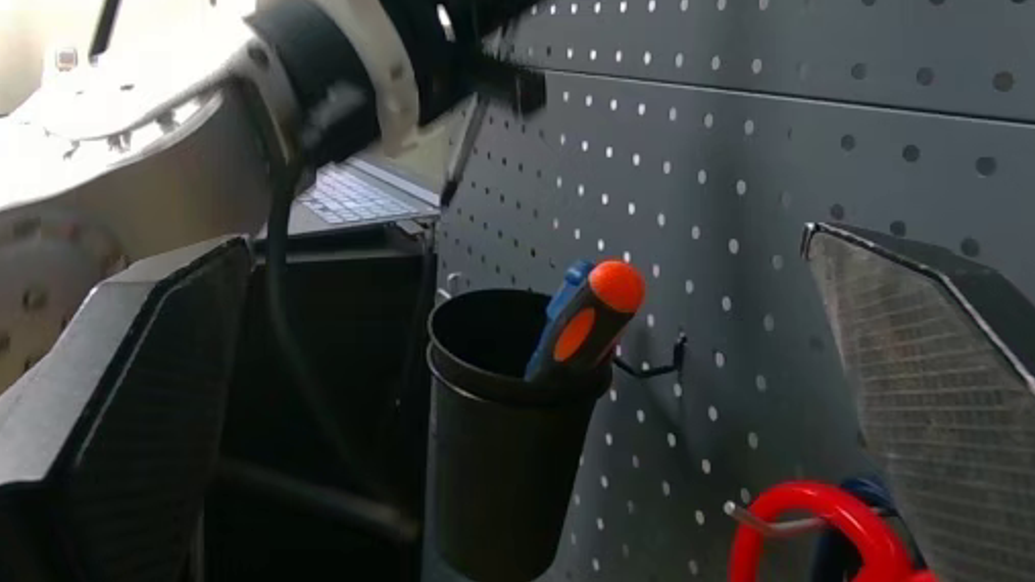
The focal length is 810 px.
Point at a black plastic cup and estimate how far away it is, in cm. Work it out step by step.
Pixel: (509, 435)
Edge pixels: (431, 438), (582, 438)
Size in the image = 582 - 431 = 151 px
True size ≈ 6.6 cm
Depth = focal length × true size / size in the image = 810 × 6.6 / 151 = 35.4 cm
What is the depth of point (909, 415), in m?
0.084
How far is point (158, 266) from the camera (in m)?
0.089
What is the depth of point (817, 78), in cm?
28.8
